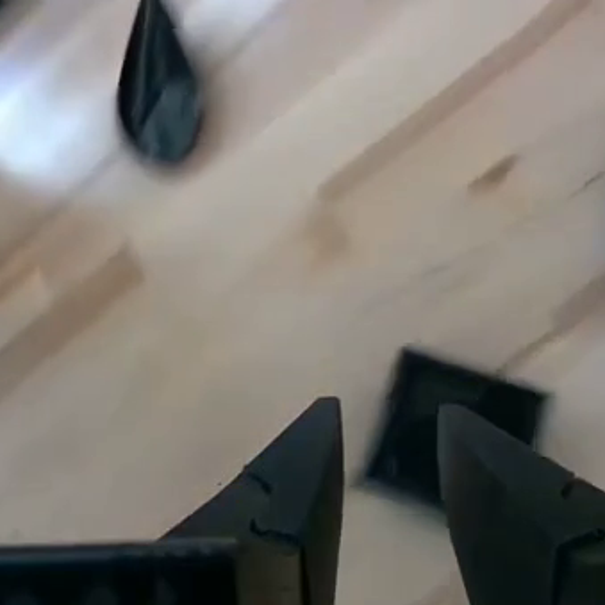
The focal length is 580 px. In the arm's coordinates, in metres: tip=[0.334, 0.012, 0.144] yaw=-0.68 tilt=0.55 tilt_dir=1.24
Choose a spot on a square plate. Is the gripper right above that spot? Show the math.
Square plate: pixel (427, 400)
Going straight down, the gripper lands at: (433, 423)
Gap right in the picture ≈ -0.002 m
Gap up in the picture ≈ 0.009 m
Picture right, in the arm's axes = (cos(yaw), sin(yaw)) = (cos(-0.68), sin(-0.68)) = (0.778, -0.629)
Picture up, in the arm's axes = (-sin(yaw), cos(yaw)) = (0.629, 0.778)
Move = gap right × picture right + gap up × picture up = -0.002 × (0.778, -0.629) + 0.009 × (0.629, 0.778) = (0.004, 0.008) m
New position = tip + move = (0.334, 0.012) + (0.004, 0.008) = (0.338, 0.020) m
Distance to move = √(0.004² + 0.008²) = 0.009 m
Lined up (within 0.02 m)? 0.009 < 0.02, so yes
